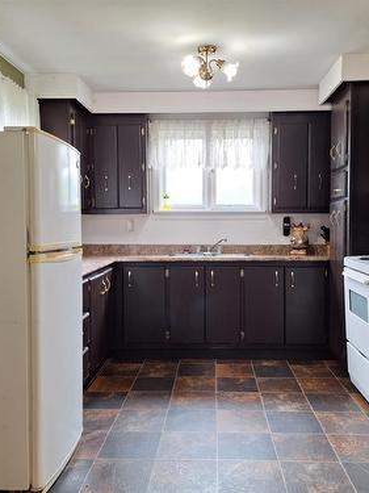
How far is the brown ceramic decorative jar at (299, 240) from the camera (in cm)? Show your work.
Edge pixels: (299, 222), (299, 254)
Actual span ≈ 32.4 cm
Apparent span = 254 − 222 = 32 px
Focal length ≈ 440 px
Depth = focal length × actual span ÷ apparent span = 440 × 32.4 ÷ 32 = 445.5 cm
